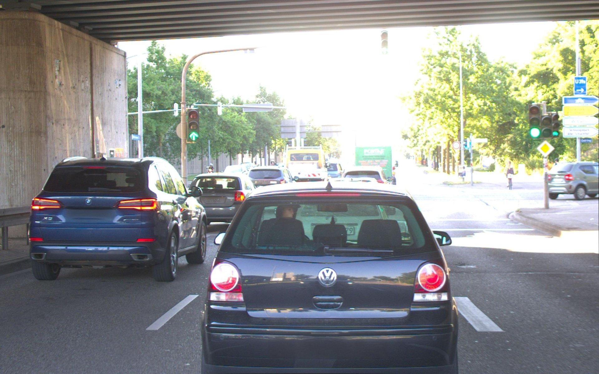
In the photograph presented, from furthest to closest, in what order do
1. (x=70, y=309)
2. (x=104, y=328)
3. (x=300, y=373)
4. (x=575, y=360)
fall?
(x=70, y=309)
(x=104, y=328)
(x=575, y=360)
(x=300, y=373)

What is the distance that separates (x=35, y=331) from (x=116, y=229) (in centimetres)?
362

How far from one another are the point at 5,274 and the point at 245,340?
10306 mm

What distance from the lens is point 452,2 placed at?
78.4 feet

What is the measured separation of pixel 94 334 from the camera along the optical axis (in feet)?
33.3

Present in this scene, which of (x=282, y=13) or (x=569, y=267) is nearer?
(x=569, y=267)

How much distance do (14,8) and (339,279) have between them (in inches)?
729

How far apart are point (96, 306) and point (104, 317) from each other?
32.9 inches

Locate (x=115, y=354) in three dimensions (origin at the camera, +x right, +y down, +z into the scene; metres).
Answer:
(-1.53, 1.43, 8.99)

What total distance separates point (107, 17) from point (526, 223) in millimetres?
12636

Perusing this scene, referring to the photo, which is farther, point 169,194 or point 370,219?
point 169,194

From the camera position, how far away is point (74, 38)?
24281mm

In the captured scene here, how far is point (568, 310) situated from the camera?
39.3ft

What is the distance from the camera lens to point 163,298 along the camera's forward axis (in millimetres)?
13082

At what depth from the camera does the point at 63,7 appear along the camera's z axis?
24.0m

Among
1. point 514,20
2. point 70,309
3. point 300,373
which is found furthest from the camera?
point 514,20

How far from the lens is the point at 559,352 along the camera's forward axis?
363 inches

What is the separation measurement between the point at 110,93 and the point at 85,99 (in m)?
2.36

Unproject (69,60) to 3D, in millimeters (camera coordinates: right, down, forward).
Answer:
(-5101, -2735, 23945)

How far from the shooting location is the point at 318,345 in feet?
19.8

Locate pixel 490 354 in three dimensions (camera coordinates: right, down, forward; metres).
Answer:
(1.65, 1.46, 9.15)

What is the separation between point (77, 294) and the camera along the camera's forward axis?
44.2 feet

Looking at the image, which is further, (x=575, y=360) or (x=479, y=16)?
(x=479, y=16)
